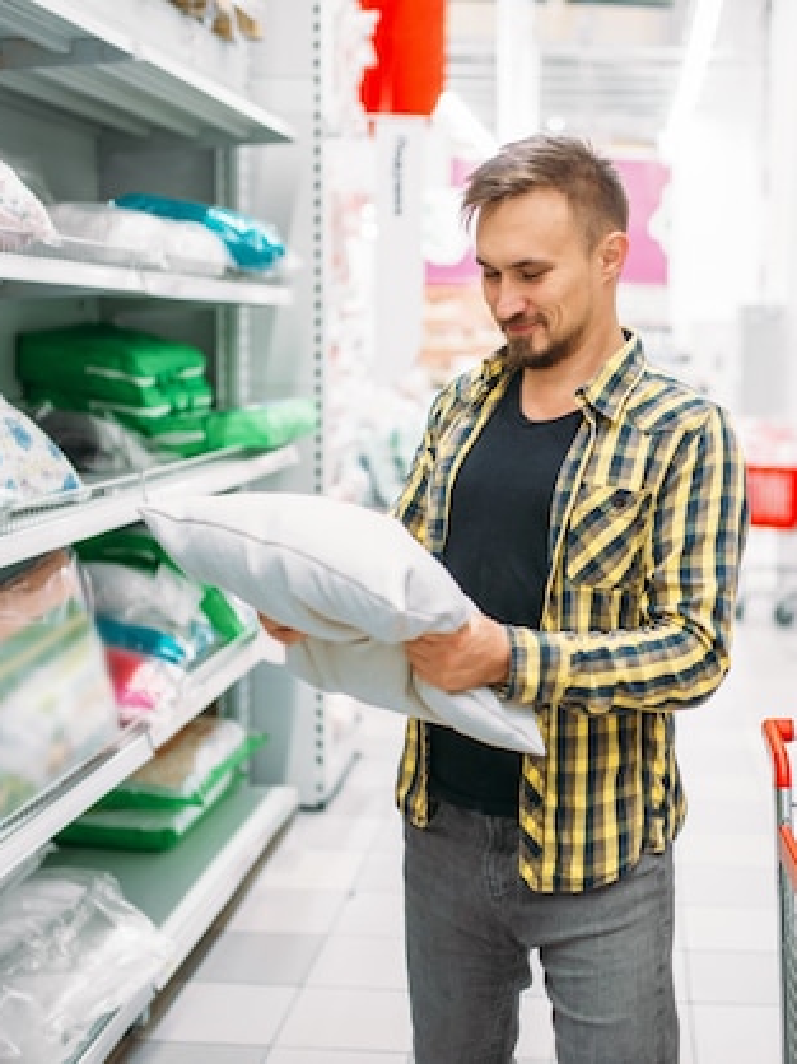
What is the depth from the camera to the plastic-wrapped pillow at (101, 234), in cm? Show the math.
Opposite edges: (48, 214), (164, 247)
Actual size across the view ≈ 25.3 cm
Size in the image = √((164 − 48)² + (247 − 214)²) = 121 px
Focal length ≈ 1370 px
Distance = focal length × actual size ÷ size in the image = 1370 × 25.3 ÷ 121 = 286.5 cm
